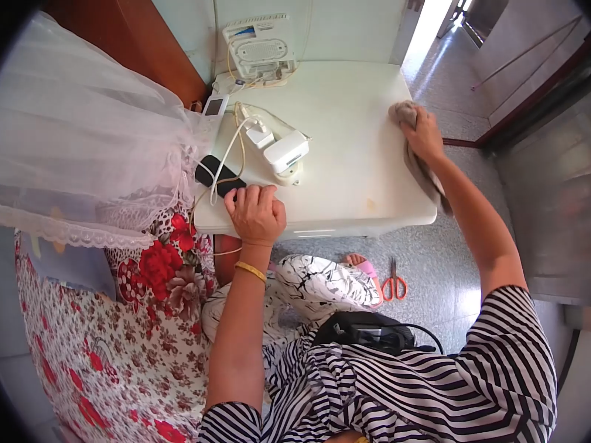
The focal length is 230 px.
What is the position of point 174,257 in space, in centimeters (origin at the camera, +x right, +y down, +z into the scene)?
(-24.1, 6.9, 40.0)

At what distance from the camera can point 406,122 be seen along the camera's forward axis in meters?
0.376

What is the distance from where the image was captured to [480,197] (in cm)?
25.7

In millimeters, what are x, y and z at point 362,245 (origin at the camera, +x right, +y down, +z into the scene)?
(258, 94, 842)

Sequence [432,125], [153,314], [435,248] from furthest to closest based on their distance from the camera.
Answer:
[435,248] → [153,314] → [432,125]

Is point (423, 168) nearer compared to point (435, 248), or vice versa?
point (423, 168)

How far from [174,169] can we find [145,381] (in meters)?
0.528

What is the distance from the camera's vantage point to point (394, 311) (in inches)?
30.81

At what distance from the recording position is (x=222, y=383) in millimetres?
206

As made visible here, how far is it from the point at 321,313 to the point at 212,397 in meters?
0.334

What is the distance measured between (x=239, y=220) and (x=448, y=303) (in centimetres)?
91.6

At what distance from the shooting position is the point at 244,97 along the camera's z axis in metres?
0.436

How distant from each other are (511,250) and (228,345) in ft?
1.349

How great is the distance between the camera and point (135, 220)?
0.415m

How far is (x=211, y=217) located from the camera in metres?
0.464

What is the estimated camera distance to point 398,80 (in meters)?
0.421

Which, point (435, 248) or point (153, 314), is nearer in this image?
point (153, 314)

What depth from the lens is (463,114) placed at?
0.883 meters

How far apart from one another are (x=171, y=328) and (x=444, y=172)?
1.935 feet

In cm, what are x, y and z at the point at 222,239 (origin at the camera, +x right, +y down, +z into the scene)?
(-20.3, 4.9, 60.9)

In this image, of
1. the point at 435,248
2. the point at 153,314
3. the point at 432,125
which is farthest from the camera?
the point at 435,248

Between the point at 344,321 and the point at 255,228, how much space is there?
23.5 cm
